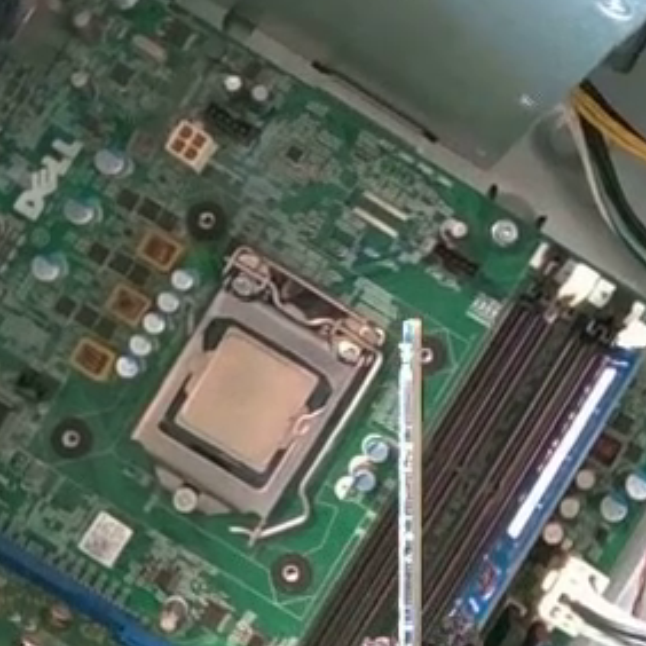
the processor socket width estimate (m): 0.05
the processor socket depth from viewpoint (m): 0.26
